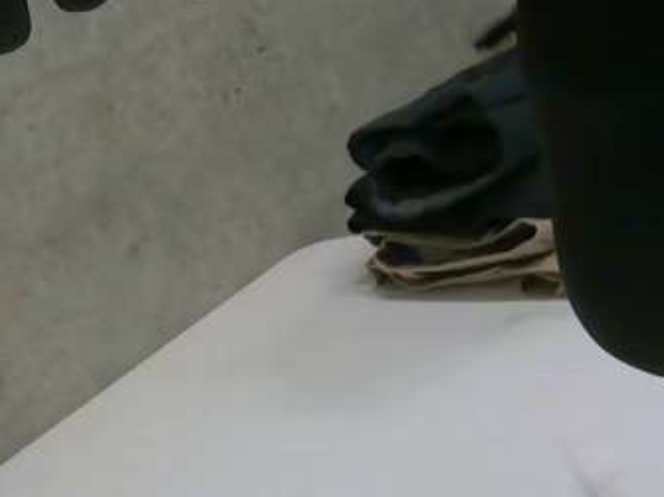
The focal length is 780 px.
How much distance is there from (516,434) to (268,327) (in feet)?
1.109

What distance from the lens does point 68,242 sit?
0.735 metres

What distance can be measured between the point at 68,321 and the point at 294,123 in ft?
1.365

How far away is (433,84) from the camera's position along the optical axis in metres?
1.265

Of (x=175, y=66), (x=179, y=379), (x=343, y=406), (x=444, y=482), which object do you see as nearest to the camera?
(x=444, y=482)

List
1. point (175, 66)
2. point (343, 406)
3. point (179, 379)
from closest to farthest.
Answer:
point (343, 406) < point (179, 379) < point (175, 66)

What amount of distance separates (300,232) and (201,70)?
24.0 centimetres

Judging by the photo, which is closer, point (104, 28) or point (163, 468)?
point (163, 468)

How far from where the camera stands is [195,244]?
2.823 ft

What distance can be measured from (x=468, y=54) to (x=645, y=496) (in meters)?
1.085

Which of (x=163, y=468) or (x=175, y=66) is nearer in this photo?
(x=163, y=468)

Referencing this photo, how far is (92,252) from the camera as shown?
75.6 cm

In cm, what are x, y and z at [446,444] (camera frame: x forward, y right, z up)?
(45.2, 6.4, -11.1)

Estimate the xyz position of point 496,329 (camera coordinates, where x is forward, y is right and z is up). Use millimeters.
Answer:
(566, 113, -57)

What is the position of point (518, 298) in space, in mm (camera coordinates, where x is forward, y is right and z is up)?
(602, 136, -37)

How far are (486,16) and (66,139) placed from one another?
904 mm

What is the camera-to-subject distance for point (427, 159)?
0.609 metres

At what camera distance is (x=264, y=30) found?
3.210 ft

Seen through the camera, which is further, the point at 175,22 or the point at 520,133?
the point at 175,22

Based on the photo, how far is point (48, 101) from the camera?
733 mm

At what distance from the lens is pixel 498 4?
4.777ft

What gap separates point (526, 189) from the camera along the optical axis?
1.877 ft

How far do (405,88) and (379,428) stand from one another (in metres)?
0.797
